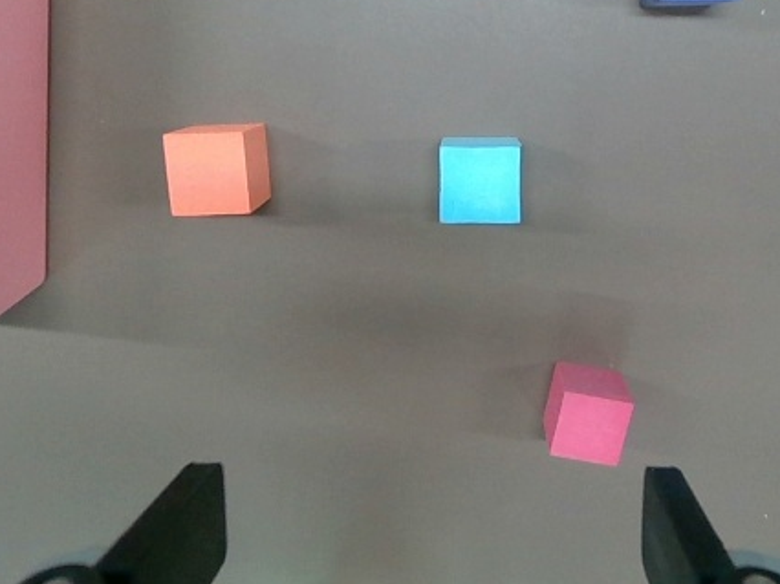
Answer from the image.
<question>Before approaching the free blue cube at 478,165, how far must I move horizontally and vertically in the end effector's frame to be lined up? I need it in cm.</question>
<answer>Right by 0.7 centimetres, up by 6.6 centimetres</answer>
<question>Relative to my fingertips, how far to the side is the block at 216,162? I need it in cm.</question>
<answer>Left by 18.6 centimetres</answer>
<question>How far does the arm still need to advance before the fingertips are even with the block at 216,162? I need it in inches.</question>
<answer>14.5 inches</answer>
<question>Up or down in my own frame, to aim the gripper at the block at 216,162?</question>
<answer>Up</answer>
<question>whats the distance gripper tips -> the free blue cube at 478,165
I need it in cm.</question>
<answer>38.0 centimetres</answer>
